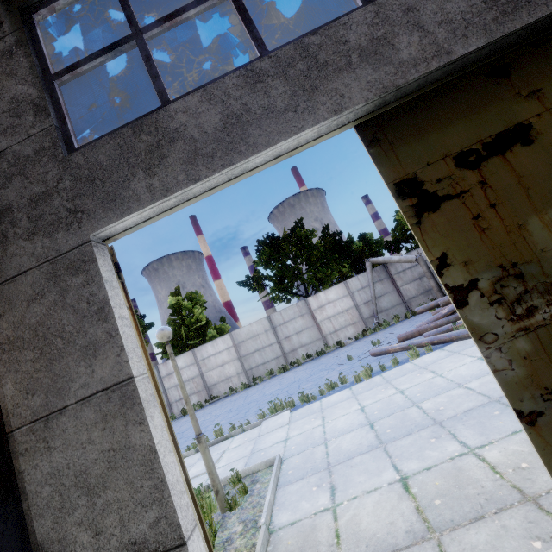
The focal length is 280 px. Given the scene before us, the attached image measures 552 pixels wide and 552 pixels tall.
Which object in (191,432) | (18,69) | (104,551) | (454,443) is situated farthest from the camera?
(191,432)

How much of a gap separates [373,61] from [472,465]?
15.4ft

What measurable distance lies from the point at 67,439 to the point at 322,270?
65.6ft

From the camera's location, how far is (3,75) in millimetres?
3037

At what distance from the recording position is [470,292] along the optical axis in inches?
91.9

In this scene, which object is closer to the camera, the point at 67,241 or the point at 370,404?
the point at 67,241

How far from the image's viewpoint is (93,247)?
2.59 metres

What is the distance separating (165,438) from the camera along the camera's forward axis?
2.39 metres

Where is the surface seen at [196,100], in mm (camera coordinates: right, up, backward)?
(-777, 1709, -2688)

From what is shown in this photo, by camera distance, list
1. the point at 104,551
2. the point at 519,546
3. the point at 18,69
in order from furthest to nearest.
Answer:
the point at 18,69 > the point at 519,546 > the point at 104,551

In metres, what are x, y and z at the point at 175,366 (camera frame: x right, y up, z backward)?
(-1.94, -1.76, -5.32)

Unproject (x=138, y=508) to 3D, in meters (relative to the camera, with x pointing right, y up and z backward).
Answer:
(-1.10, -1.85, -2.20)

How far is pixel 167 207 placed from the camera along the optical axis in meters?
2.72

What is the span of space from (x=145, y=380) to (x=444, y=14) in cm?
427

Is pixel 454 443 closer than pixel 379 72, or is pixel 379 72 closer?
pixel 379 72

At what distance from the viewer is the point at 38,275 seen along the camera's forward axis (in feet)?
8.59

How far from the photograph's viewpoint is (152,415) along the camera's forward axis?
7.77 ft

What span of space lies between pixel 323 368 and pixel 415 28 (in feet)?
41.8

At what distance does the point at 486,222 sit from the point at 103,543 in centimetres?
412

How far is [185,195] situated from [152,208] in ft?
1.09

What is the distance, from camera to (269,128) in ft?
8.36

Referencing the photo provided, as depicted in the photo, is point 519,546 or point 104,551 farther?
point 519,546

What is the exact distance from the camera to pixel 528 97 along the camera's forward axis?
2516 millimetres
